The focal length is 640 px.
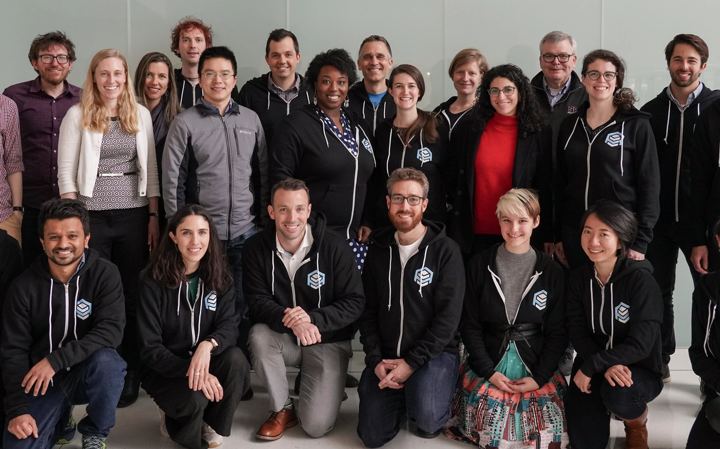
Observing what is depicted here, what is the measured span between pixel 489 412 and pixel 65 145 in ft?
7.58

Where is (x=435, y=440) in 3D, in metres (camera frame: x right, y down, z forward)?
(0.33, 0.96, 2.85)

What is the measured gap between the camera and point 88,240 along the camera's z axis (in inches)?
112

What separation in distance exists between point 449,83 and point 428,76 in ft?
0.48

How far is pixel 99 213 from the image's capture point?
3105 mm

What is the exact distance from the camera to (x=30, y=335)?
263cm

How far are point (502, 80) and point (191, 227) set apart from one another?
5.37 ft

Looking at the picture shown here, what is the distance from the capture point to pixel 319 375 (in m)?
2.93

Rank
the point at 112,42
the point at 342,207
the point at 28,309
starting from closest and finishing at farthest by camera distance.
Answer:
1. the point at 28,309
2. the point at 342,207
3. the point at 112,42

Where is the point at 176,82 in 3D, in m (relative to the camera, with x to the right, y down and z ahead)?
(-1.09, -0.84, 3.81)

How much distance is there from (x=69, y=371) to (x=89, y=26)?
8.33 ft

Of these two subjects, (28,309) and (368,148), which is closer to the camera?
(28,309)

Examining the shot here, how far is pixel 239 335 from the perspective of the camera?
3.30 m

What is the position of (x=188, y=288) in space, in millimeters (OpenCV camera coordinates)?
(-754, 280, 2807)

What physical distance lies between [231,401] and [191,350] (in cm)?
29

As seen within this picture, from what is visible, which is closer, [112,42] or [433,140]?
[433,140]

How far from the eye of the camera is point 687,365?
3811mm

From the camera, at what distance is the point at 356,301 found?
9.69ft

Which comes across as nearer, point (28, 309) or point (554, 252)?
point (28, 309)

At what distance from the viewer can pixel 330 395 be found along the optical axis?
2.90 meters

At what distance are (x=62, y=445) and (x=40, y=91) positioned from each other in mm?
1823

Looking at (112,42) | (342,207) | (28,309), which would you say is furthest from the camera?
(112,42)

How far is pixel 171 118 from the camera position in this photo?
11.3 feet
